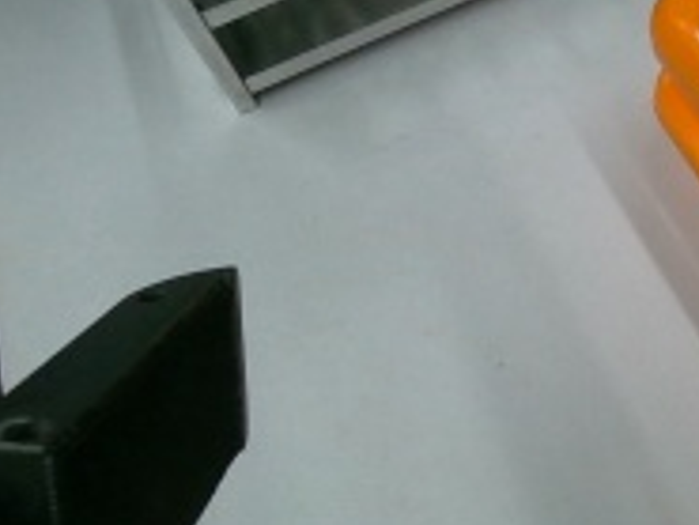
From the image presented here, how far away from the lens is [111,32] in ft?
1.031

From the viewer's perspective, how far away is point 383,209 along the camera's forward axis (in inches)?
9.68

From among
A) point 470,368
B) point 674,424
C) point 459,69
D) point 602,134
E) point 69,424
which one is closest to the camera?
point 69,424

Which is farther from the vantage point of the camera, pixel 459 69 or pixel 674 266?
pixel 459 69

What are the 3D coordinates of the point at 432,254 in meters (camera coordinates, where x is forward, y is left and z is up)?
(0.234, -0.024, 0.002)

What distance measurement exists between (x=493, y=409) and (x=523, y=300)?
0.103 ft

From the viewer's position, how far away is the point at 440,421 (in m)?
0.211

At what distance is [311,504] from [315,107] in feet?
0.412

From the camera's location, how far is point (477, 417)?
208 millimetres

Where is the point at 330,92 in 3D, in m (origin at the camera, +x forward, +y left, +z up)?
(0.272, 0.005, 0.056)

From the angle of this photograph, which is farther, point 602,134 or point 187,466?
point 602,134

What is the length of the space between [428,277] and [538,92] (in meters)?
0.070

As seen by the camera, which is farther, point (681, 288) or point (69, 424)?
point (681, 288)

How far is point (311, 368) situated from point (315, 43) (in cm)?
10.5

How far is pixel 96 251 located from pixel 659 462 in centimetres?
17.8

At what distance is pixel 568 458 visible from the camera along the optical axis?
0.196 metres

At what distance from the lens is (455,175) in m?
0.244

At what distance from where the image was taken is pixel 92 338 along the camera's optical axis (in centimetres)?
8.4

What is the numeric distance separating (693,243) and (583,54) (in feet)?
0.246

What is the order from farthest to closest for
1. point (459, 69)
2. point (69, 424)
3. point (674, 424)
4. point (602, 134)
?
point (459, 69) > point (602, 134) > point (674, 424) > point (69, 424)

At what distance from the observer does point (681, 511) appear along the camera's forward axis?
182mm

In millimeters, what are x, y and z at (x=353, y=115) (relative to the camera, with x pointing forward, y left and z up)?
(265, -2, 47)

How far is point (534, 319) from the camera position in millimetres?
215
